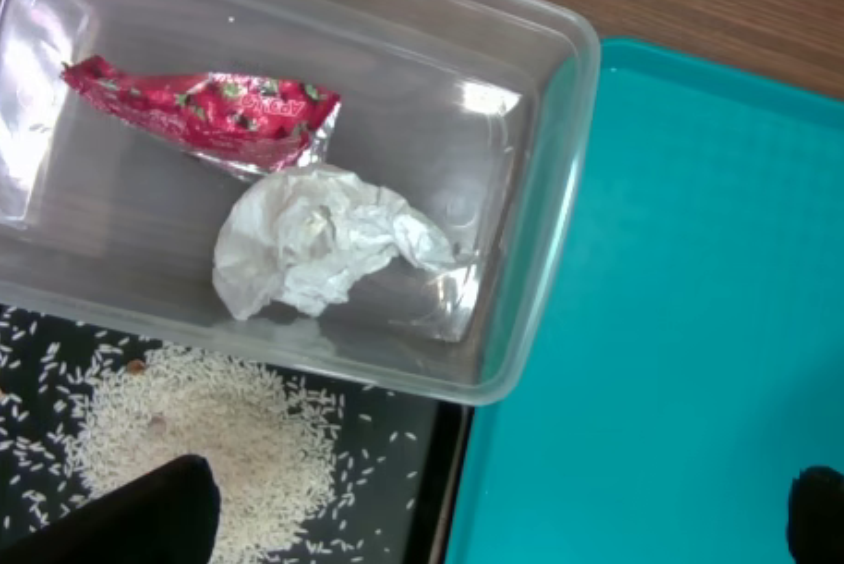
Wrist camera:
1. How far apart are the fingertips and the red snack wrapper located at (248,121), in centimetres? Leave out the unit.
29.6
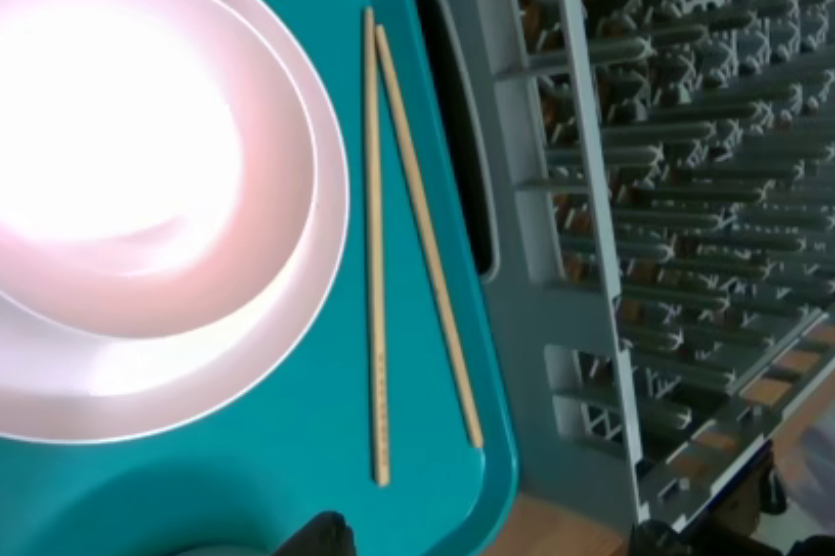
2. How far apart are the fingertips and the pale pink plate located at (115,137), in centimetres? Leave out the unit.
22.8
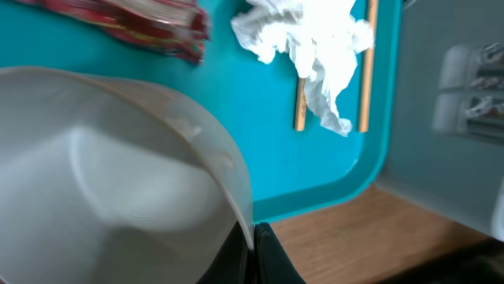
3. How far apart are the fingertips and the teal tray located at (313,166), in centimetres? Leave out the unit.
14.1
